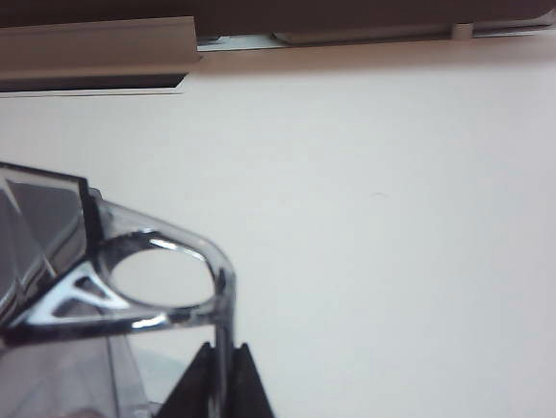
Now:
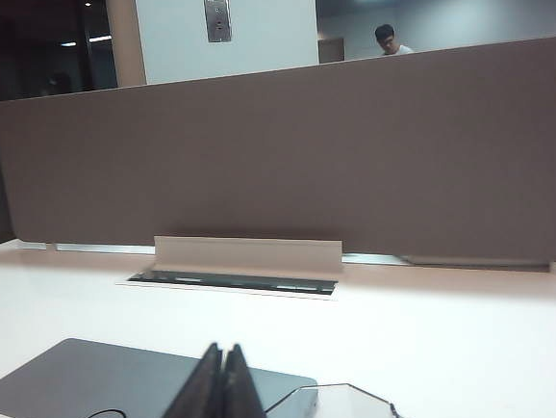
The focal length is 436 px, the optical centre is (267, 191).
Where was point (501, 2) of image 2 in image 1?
out of view
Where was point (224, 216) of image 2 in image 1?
out of view
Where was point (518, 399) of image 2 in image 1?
[396, 185]
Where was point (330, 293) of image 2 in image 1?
[175, 85]
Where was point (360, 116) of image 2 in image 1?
out of view
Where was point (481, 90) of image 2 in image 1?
out of view
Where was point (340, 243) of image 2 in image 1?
[191, 19]
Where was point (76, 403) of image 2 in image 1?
out of view
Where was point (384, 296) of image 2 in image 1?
[246, 83]
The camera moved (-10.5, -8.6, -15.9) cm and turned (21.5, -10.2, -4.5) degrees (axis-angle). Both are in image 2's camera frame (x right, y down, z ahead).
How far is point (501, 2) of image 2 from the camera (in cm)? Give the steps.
In image 1: out of view, so can't triangulate
Estimated depth ≈ 373.0 cm
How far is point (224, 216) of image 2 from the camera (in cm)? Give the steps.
In image 1: out of view, so can't triangulate
Estimated depth ≈ 83.0 cm
